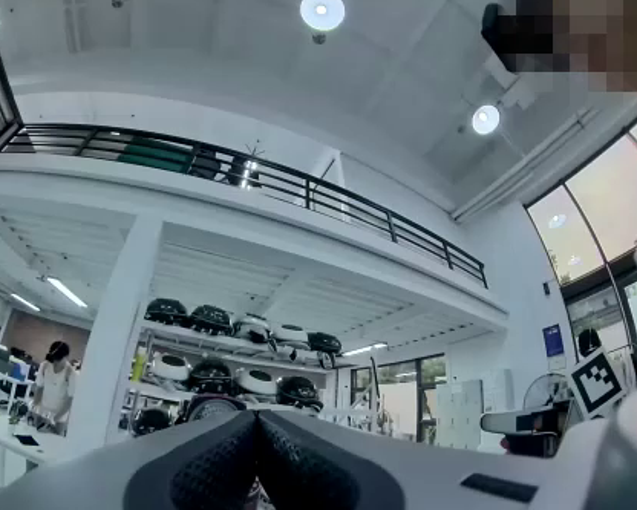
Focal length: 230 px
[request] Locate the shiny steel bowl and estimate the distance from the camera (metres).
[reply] not in frame
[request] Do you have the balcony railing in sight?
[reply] yes
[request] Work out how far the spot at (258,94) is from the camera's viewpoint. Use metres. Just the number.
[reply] 3.34
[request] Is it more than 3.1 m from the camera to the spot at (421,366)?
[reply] yes
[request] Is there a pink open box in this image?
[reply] no
